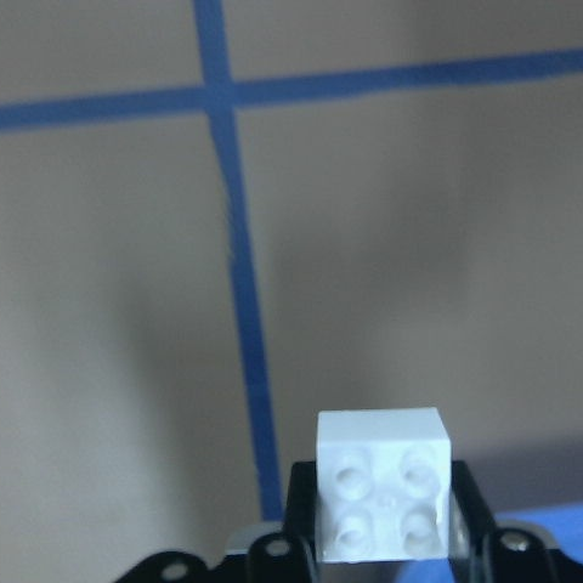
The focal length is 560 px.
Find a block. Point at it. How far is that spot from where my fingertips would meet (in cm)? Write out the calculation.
Where the fingertips would meet: pixel (378, 495), depth ≈ 16.0 cm
Block: pixel (384, 458), depth ≈ 13.7 cm
Forward = object depth − fingertip depth = 13.7 − 16.0 = -2.3 cm
Right of the fingertips ≈ 0.0 cm
Down from the fingertips ≈ -1.7 cm
Straight-line distance = √(forward² + right² + down²) = √((-2.3)² + 0.0² + (-1.7)²) = 2.9 cm
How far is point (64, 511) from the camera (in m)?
0.233
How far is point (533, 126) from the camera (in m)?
0.213
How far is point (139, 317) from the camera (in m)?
0.218
